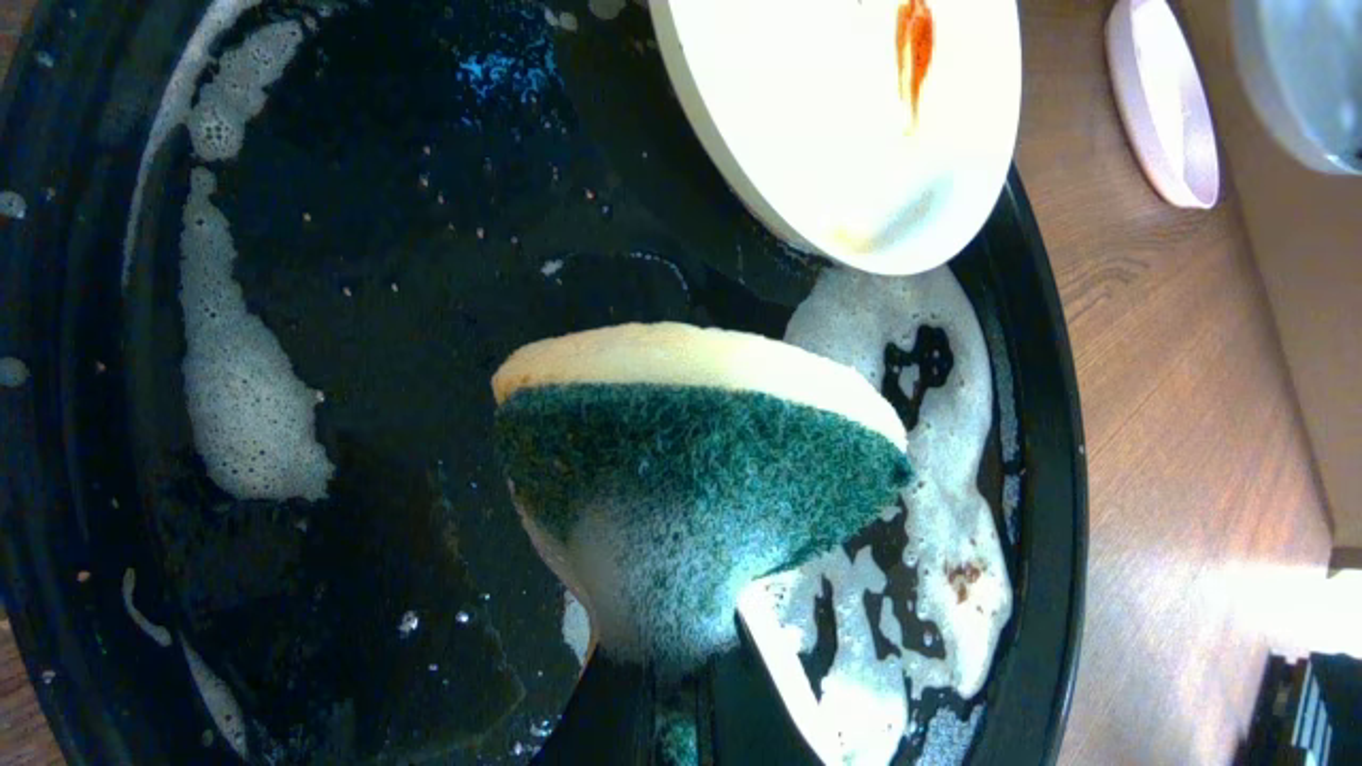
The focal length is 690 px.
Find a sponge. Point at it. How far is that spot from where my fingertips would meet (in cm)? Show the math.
Where the fingertips would meet: at (675, 628), depth ≈ 9.5 cm
Sponge: at (703, 445), depth ≈ 7.9 cm
Ahead = object depth - fingertip depth = 7.9 - 9.5 = -1.6 cm
Right of the fingertips ≈ 0.3 cm
Down from the fingertips ≈ -2.7 cm
Total distance = sqrt(ahead^2 + right^2 + down^2) = sqrt((-1.6)^2 + 0.3^2 + (-2.7)^2) = 3.2 cm
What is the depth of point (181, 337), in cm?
12.4
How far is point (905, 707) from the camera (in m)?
0.234
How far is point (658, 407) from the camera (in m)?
0.077
